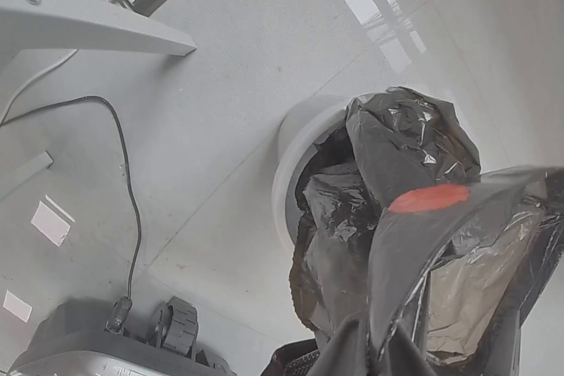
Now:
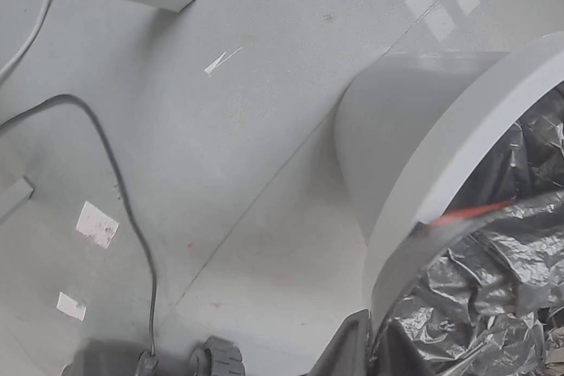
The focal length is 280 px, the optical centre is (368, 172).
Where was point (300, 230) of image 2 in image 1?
[249, 210]
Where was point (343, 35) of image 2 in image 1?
[288, 81]
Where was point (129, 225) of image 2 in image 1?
[127, 195]
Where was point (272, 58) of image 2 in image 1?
[241, 91]
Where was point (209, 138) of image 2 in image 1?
[195, 139]
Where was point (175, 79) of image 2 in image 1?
[177, 98]
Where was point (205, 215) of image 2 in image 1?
[184, 193]
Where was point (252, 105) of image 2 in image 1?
[225, 120]
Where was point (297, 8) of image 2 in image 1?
[260, 61]
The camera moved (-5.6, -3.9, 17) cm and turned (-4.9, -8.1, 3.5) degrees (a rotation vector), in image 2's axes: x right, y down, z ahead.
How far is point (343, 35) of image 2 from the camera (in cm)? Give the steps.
Match in image 1: (288, 81)
Lens distortion: too large to triangulate
Estimated depth ≈ 28.7 cm
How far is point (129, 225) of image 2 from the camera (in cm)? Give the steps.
Match in image 1: (127, 195)
Lens distortion: too large to triangulate
Estimated depth ≈ 29.4 cm
